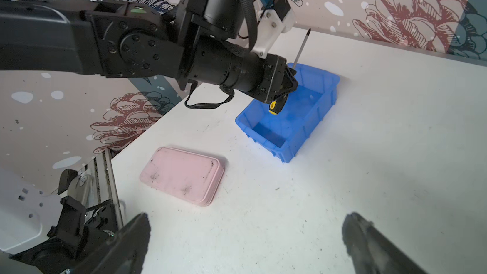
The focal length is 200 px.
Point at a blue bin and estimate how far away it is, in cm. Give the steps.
Location: (281, 132)
Edge pixels: (259, 144), (318, 68)
Apparent span = √((318 − 259)² + (144 − 68)²) = 96 px
Physical span ≈ 20.3 cm
Depth = focal length × physical span ÷ apparent span = 200 × 20.3 ÷ 96 = 42.3 cm
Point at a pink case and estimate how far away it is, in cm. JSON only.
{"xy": [185, 174], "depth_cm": 41.7}
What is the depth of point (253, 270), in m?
0.297
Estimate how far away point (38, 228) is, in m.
0.272
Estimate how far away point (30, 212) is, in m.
0.270
